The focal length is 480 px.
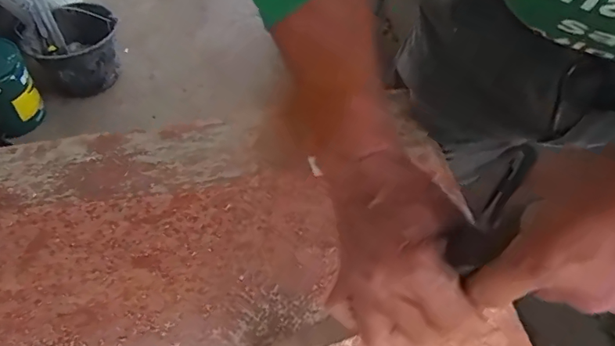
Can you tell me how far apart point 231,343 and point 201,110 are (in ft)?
3.28

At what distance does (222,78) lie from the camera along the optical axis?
1411 millimetres

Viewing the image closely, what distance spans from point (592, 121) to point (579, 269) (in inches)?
9.45

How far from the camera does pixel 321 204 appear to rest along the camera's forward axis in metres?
0.53

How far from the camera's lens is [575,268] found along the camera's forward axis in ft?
0.83

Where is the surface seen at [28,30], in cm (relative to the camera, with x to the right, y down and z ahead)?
(-80.2, -40.8, 125.2)

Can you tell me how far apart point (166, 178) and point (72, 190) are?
0.11 m

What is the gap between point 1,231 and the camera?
19.46 inches

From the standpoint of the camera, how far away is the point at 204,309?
1.502ft

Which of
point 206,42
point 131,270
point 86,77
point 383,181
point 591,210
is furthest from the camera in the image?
point 206,42

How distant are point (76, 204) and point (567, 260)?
0.47m

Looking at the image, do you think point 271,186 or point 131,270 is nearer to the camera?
point 131,270

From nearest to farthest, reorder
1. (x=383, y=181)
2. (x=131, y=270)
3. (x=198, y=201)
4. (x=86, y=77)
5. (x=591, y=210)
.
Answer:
(x=591, y=210)
(x=383, y=181)
(x=131, y=270)
(x=198, y=201)
(x=86, y=77)

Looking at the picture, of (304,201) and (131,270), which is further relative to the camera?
(304,201)

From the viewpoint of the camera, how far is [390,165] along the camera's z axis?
307mm

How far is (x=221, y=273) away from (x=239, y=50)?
3.616ft

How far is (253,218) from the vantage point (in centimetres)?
51.7

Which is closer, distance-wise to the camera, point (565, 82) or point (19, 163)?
point (565, 82)

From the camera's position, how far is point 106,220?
1.662ft

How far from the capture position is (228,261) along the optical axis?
0.49m

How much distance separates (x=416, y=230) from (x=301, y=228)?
233mm

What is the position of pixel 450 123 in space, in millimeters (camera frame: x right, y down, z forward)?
(166, -60, 594)

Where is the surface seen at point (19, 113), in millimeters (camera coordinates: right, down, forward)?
(-780, -159, 1188)
